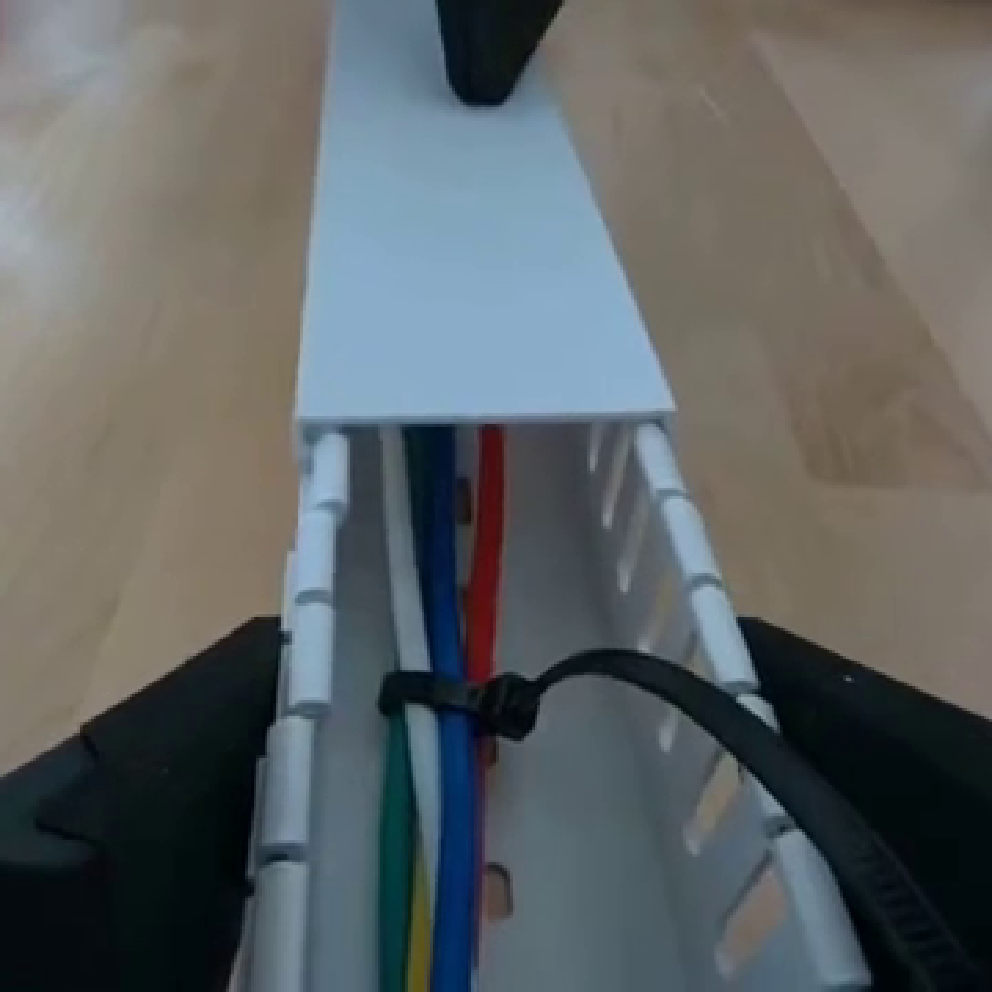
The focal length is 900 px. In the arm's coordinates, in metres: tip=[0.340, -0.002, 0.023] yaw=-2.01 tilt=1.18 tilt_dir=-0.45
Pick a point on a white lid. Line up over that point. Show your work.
White lid: pixel (475, 263)
Going straight down, the gripper lands at: (508, 737)
Gap right in the image ≈ -0.005 m
Gap up in the image ≈ 0.063 m
Image right, in the arm's axes = (cos(yaw), sin(yaw)) = (cos(-2.01), sin(-2.01)) = (-0.425, -0.905)
Image up, in the arm's axes = (-sin(yaw), cos(yaw)) = (0.905, -0.425)
Move = gap right × image right + gap up × image up = -0.005 × (-0.425, -0.905) + 0.063 × (0.905, -0.425) = (0.059, -0.022) m
Goal = tip + move = (0.340, -0.002) + (0.059, -0.022) = (0.399, -0.024) m
Distance to move = √(0.059² + (-0.022)²) = 0.063 m
Already lined up (within 0.02 m)? 0.063 ≥ 0.02, so no
